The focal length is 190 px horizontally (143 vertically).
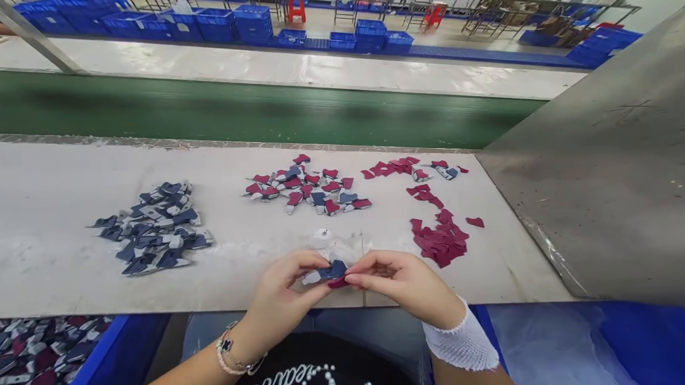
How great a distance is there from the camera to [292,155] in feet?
1.463

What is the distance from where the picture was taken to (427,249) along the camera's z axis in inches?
14.37

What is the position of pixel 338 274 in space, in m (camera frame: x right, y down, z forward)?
(-0.007, 0.139, 0.258)

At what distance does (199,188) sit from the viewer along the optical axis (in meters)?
0.372

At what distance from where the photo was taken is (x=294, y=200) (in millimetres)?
375

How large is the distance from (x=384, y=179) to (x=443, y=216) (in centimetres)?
15.5

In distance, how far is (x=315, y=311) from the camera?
469mm

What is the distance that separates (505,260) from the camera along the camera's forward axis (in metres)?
0.382

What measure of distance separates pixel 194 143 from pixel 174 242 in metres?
0.319

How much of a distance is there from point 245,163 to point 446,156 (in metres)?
0.511

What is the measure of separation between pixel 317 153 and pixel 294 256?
322 millimetres

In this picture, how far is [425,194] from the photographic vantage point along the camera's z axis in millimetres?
436

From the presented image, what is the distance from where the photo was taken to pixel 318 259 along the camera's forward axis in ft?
0.807

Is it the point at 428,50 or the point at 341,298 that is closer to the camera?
the point at 341,298

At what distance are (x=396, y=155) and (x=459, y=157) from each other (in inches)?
6.87

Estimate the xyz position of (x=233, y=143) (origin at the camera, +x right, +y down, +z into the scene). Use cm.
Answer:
(-27.6, -16.4, 44.9)

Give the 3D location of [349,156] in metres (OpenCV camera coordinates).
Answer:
(0.018, -0.121, 0.469)

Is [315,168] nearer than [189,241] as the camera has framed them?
No

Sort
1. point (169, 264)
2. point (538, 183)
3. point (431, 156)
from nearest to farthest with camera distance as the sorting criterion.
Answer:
point (169, 264)
point (538, 183)
point (431, 156)

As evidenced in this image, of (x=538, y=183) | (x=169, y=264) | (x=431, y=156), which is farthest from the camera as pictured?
(x=431, y=156)

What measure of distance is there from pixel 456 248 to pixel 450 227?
2.02 inches

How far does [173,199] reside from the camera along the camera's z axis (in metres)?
0.333
